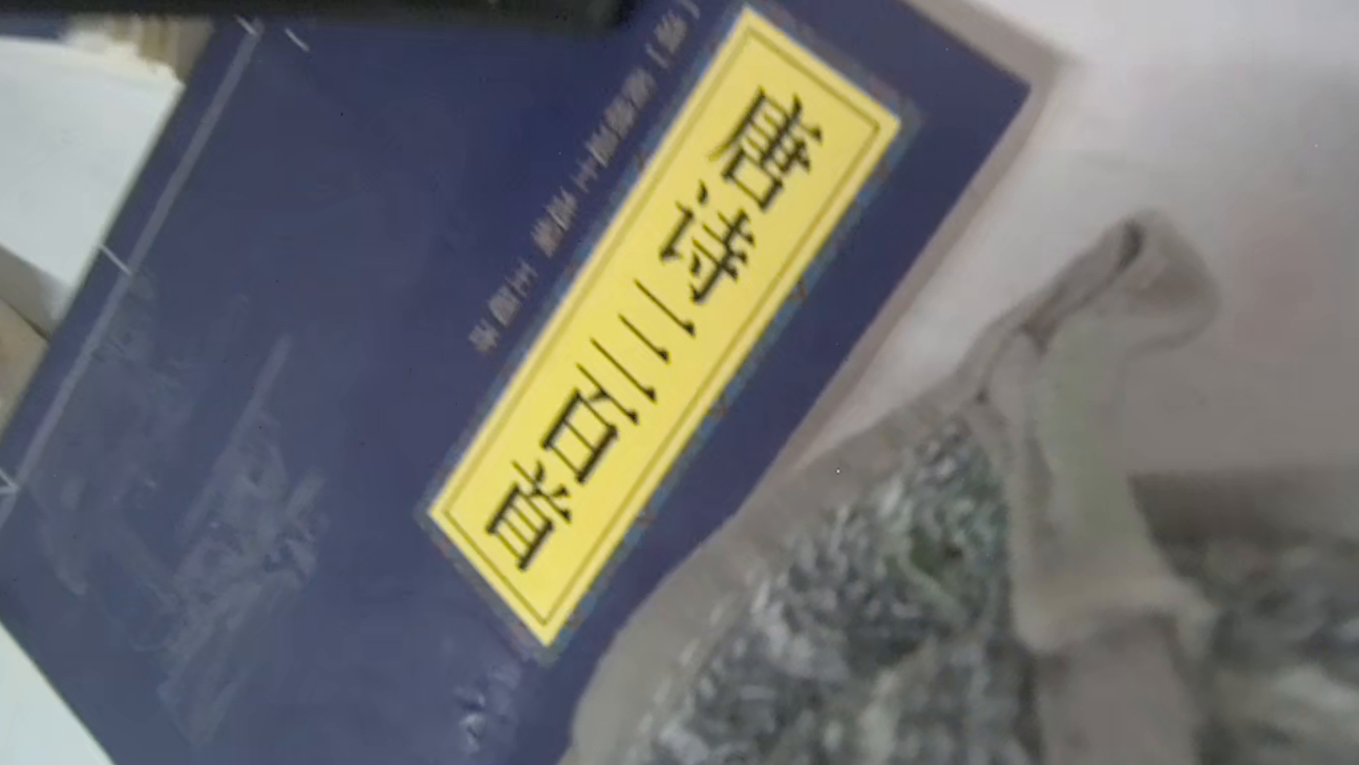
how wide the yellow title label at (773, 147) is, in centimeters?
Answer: My estimate is 3.1 centimeters.
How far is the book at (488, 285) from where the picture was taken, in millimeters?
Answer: The camera is 152 millimeters from the book at (488, 285).
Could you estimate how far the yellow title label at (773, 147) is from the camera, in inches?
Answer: Estimated at 5.3 inches.
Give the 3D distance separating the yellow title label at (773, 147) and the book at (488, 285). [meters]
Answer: Around 0.054 meters.
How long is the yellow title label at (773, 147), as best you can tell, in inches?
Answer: Roughly 3.8 inches at its longest.
